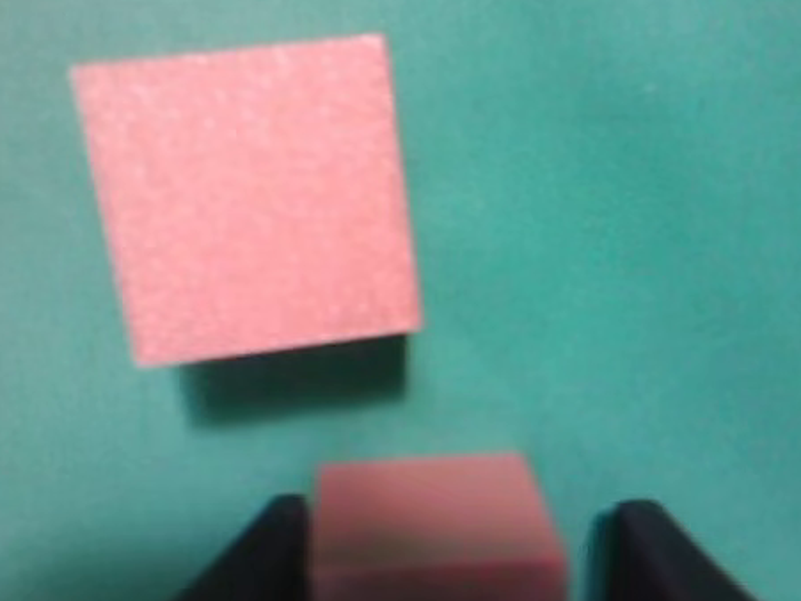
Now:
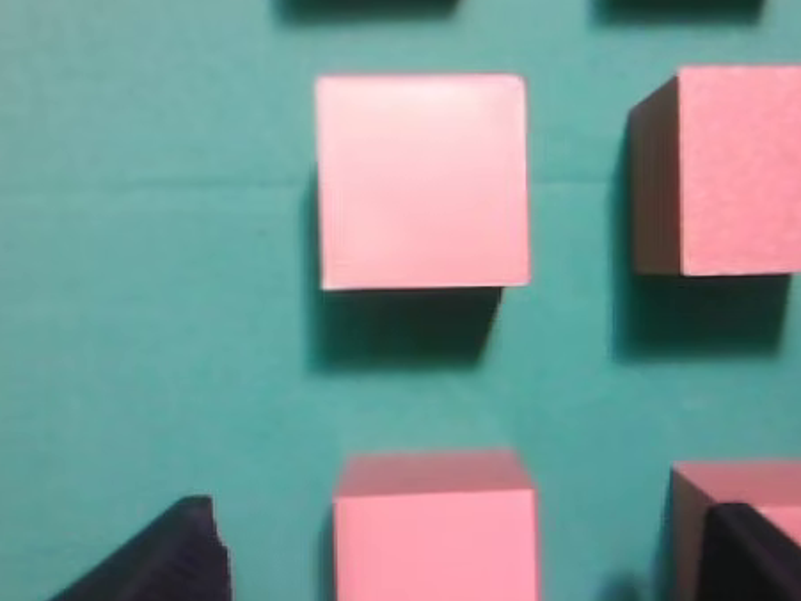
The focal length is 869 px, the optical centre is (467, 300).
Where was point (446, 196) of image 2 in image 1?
out of view
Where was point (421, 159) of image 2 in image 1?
out of view
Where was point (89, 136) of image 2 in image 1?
out of view
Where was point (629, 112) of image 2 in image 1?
out of view
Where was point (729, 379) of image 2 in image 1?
out of view
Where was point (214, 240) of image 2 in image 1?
out of view
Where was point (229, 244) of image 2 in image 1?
out of view
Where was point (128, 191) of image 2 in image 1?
out of view
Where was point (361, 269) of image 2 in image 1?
out of view
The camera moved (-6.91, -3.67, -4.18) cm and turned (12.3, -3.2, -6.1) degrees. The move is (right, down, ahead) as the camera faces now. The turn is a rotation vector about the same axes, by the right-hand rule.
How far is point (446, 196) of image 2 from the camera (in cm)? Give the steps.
Same point in image 1: out of view, so can't triangulate
Depth by eye: about 12.6 cm
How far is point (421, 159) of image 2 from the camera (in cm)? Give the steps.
Same point in image 1: out of view, so can't triangulate
Depth by eye: about 12.5 cm
